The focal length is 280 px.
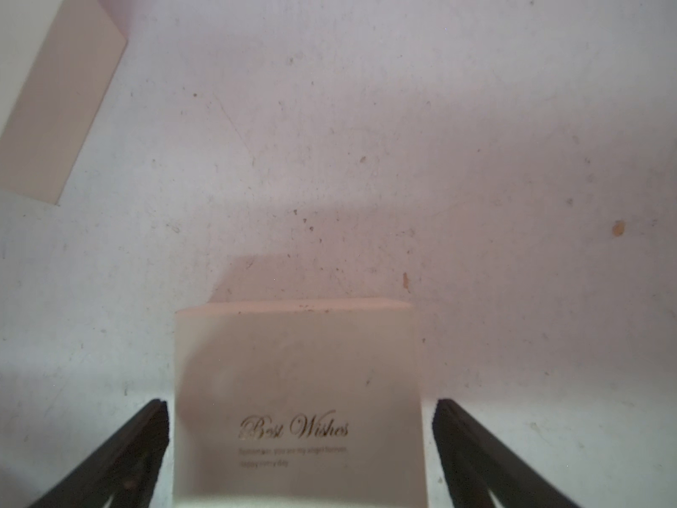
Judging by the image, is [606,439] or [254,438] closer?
[254,438]

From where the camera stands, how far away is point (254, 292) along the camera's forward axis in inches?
5.33

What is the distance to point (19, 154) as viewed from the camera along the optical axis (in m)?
0.104

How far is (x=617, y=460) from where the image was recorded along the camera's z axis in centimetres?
15.4

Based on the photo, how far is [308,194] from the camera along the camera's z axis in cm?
14.2

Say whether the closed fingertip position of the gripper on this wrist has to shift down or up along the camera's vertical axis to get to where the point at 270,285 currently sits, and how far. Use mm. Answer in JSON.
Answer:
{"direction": "up", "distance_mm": 36}

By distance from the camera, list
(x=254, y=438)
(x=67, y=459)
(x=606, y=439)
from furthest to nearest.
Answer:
1. (x=606, y=439)
2. (x=67, y=459)
3. (x=254, y=438)

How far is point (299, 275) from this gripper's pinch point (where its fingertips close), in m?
0.061

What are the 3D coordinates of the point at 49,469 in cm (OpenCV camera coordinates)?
(-13.7, 9.5, 11.7)

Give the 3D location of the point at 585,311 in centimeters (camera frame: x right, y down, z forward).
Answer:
(11.9, 2.6, 15.8)

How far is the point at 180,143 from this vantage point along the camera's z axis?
0.134 meters

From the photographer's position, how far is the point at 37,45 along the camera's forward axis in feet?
0.327

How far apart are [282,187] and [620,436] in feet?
0.646

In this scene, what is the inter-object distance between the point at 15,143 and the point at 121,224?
1.89 inches

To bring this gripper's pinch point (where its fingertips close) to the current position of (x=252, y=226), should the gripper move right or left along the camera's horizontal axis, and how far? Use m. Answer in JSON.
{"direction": "left", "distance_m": 0.031}

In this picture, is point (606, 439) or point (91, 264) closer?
point (91, 264)

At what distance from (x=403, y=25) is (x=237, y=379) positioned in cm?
17.8

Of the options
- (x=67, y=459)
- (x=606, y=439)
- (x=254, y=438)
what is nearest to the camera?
(x=254, y=438)

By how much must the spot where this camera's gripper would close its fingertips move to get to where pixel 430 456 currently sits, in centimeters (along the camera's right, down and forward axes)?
(5.6, 4.0, 4.9)

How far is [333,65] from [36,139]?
0.143 meters

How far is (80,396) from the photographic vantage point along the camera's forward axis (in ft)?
0.395

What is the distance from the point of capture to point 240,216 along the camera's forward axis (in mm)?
136

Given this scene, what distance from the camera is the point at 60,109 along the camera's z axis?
0.375 ft

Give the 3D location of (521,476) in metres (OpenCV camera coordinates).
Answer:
(0.040, 0.046, 0.069)

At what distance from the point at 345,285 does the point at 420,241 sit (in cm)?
4.3

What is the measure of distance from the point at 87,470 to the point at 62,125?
138 mm
